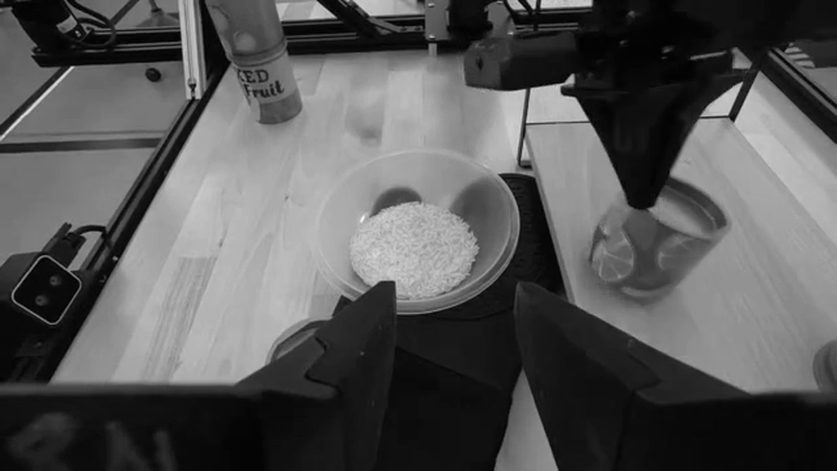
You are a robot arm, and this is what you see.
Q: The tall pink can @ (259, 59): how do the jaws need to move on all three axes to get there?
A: Left 7 inches, up 3 inches, forward 16 inches
